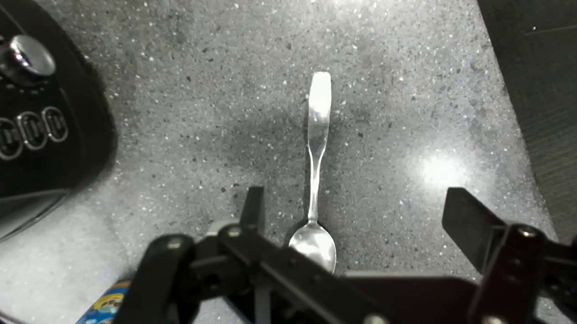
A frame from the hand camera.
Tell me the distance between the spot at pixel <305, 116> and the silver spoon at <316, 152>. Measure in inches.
1.1 in.
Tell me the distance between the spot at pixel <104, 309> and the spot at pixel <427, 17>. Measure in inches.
12.6 in.
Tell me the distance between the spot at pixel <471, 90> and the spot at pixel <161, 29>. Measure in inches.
8.5 in.
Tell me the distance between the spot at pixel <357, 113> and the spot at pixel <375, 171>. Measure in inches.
1.8 in.
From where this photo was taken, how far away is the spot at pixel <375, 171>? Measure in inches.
9.8 in.
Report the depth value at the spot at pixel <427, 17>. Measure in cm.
21.3 cm.
